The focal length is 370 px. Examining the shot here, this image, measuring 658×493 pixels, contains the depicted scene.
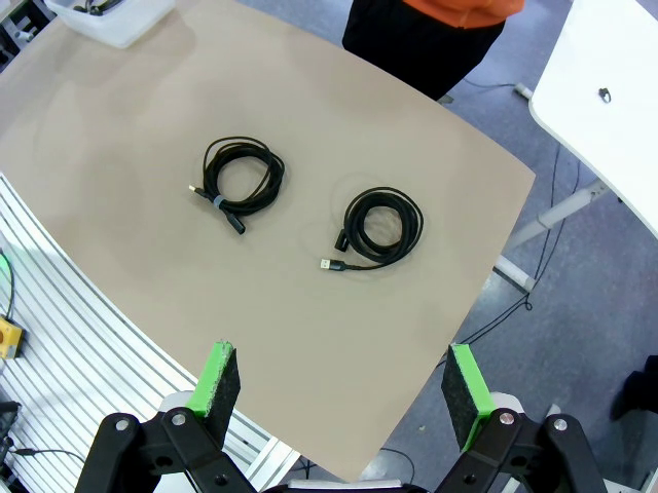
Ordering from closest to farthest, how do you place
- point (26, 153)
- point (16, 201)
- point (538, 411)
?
point (26, 153) < point (16, 201) < point (538, 411)

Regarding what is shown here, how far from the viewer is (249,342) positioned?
50.3cm

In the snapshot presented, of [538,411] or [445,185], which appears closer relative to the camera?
[445,185]

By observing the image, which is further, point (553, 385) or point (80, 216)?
point (553, 385)

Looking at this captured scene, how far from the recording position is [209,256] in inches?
20.81

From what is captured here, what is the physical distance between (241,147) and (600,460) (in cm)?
201.6

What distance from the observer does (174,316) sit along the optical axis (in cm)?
50.5

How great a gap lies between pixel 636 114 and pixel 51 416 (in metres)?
1.559

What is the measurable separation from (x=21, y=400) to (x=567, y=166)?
2.305m

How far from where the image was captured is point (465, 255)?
55.0 cm

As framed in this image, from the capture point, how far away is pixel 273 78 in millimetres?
609

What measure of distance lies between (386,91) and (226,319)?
464 mm

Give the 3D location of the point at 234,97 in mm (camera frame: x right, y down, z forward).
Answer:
(-164, -275, 596)

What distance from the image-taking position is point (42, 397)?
22.93 inches

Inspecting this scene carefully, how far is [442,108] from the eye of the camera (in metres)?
0.612

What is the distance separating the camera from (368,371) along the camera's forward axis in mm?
503

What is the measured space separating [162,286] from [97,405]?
0.334 meters

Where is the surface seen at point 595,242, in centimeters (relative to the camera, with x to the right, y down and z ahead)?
(133.1, -6.1, 153.4)

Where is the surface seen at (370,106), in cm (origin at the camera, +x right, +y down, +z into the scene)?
(7.1, -25.5, 60.4)

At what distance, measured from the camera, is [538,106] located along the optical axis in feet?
2.129

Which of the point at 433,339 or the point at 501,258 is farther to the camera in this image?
the point at 501,258

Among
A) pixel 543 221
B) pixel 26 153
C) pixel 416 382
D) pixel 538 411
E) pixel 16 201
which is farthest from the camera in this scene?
pixel 538 411

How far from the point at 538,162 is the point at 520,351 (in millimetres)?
918
